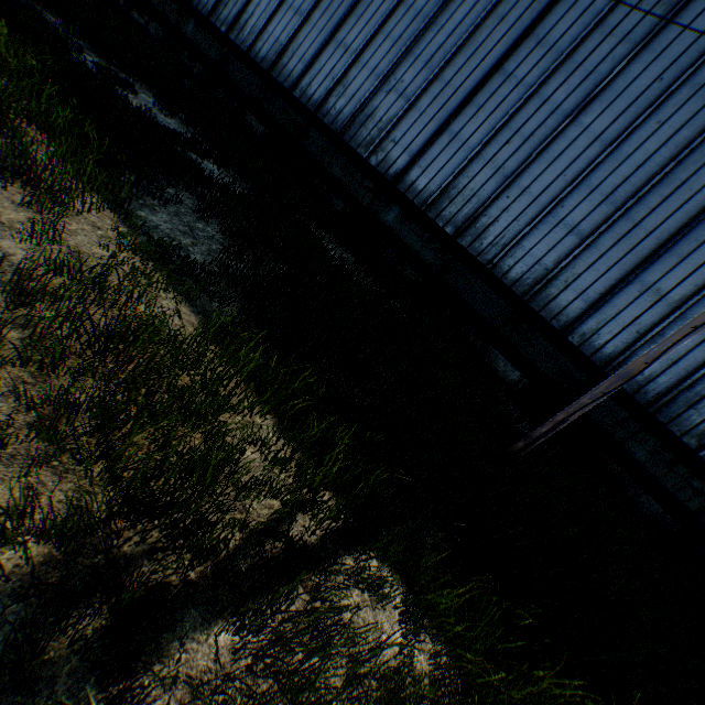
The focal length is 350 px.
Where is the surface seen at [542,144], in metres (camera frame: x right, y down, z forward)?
(5.58, -6.09, 10.34)

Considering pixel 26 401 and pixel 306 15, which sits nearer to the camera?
pixel 26 401

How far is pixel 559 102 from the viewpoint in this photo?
10.3m

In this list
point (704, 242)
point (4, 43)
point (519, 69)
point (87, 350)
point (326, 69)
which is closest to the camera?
point (87, 350)

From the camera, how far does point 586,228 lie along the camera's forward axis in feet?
32.9

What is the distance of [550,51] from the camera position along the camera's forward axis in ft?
34.2

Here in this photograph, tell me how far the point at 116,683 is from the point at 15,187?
4944 mm

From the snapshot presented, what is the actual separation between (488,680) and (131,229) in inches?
238

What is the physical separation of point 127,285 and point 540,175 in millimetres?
11361

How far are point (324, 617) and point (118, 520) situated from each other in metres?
1.57

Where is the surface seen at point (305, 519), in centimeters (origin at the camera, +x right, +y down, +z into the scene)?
(-43, 155, 327)

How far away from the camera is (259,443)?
11.7 feet

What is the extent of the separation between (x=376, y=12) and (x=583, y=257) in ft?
36.2

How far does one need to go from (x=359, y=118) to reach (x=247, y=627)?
14316 millimetres

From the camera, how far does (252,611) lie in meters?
2.43

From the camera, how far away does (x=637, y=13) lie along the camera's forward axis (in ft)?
31.9

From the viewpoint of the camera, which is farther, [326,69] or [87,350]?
[326,69]

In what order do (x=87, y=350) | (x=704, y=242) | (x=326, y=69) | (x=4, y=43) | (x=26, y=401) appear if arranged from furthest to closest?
(x=326, y=69) → (x=704, y=242) → (x=4, y=43) → (x=87, y=350) → (x=26, y=401)

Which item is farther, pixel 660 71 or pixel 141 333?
pixel 660 71

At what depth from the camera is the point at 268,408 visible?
13.0 feet

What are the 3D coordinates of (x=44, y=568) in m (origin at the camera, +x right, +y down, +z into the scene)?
(-1.74, 1.23, 2.00)

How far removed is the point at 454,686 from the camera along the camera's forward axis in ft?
8.99

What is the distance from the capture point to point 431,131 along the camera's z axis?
11.6m
